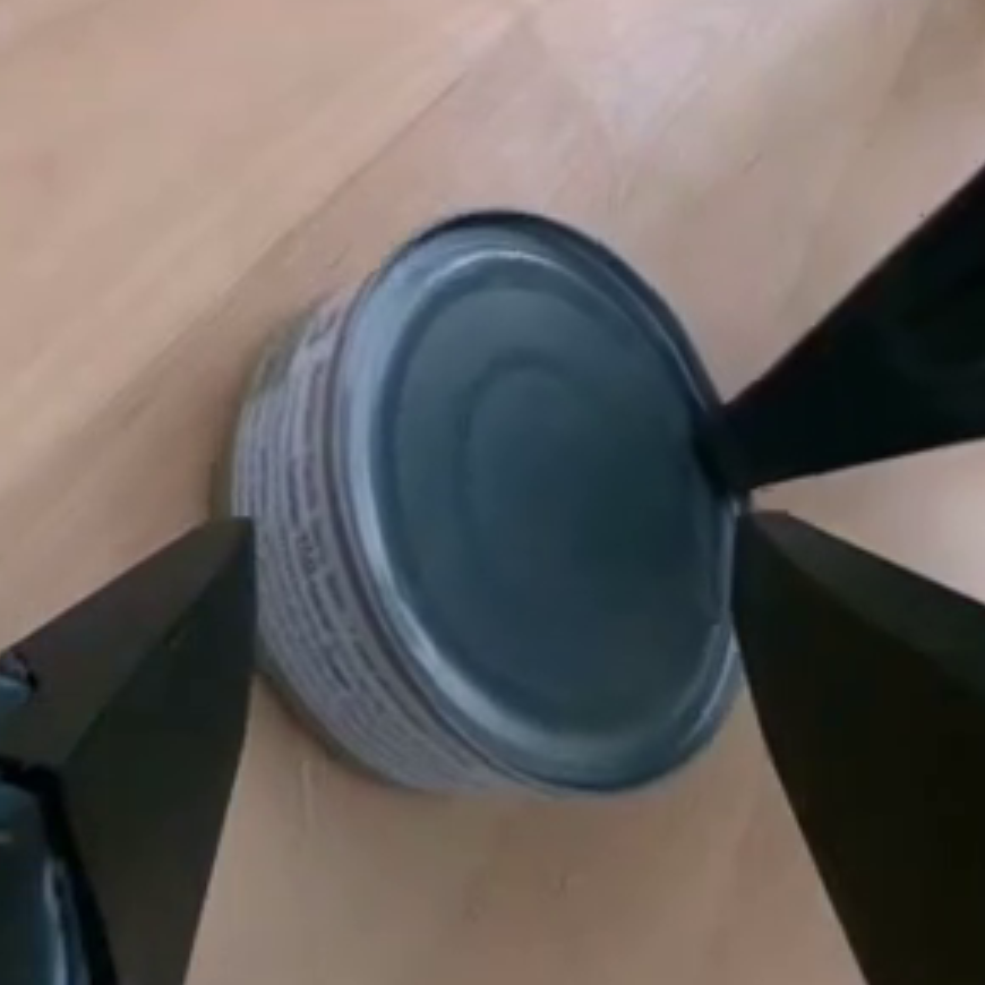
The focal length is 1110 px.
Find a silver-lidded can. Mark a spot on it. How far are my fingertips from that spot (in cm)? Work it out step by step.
Where the fingertips would meet: pixel (477, 582), depth ≈ 10.9 cm
Silver-lidded can: pixel (484, 500), depth ≈ 15.8 cm
Ahead = object depth - fingertip depth = 15.8 - 10.9 = 4.9 cm
Right of the fingertips ≈ 0.6 cm
Down from the fingertips ≈ -0.3 cm
Distance = sqrt(ahead^2 + right^2 + down^2) = sqrt(4.9^2 + 0.6^2 + (-0.3)^2) = 4.9 cm
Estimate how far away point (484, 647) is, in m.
0.149
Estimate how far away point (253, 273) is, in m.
0.182
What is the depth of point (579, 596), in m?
0.162
